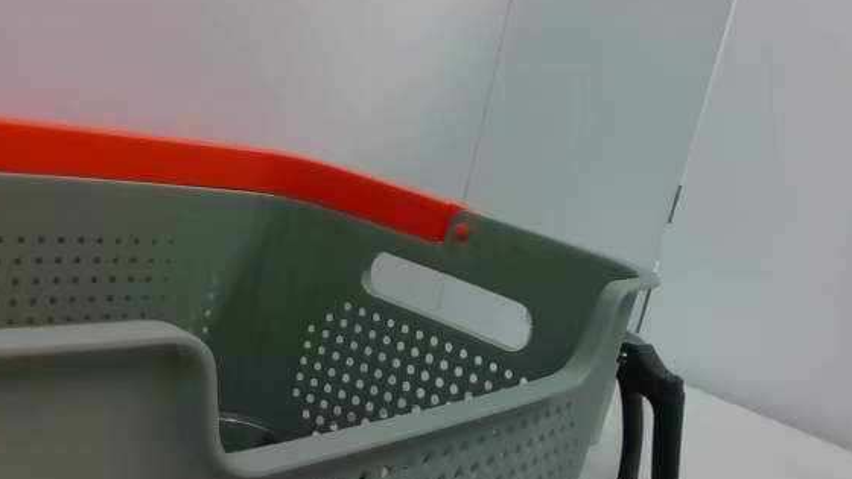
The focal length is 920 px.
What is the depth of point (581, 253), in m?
0.447
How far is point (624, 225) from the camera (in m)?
0.951
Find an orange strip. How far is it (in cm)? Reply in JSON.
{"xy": [17, 146], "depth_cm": 41.7}
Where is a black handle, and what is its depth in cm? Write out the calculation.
Location: (642, 374)
Edge pixels: (624, 424), (682, 426)
Apparent span = √((682 − 624)² + (426 − 424)²) = 58 px
Actual span ≈ 4.0 cm
Distance = focal length × actual span / apparent span = 920 × 4.0 / 58 = 63.4 cm
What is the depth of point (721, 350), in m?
1.002
